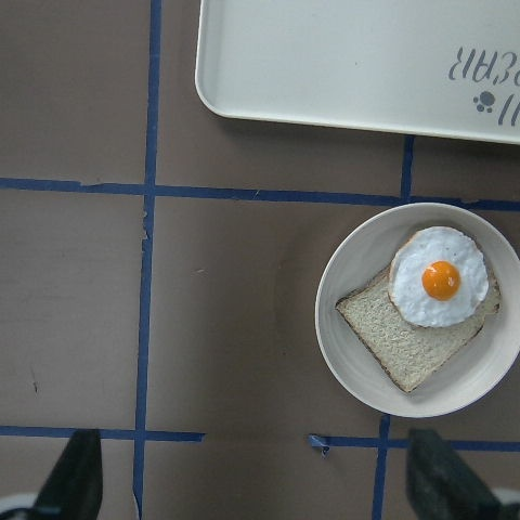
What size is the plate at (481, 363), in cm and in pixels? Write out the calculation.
True span ≈ 19.9 cm
Edge pixels: (345, 387), (499, 233)
Span in pixels = √((499 − 345)² + (387 − 233)²) = 218 px
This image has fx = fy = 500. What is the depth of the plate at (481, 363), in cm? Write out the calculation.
Depth = focal length × true span ÷ span in pixels = 500 × 19.9 ÷ 218 = 45.6 cm
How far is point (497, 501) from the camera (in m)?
0.113
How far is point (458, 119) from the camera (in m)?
0.469
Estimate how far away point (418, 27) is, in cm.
46.1
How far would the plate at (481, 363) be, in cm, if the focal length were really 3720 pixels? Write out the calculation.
Depth = focal length × true span ÷ span in pixels = 3720 × 19.9 ÷ 218 = 339.6 cm
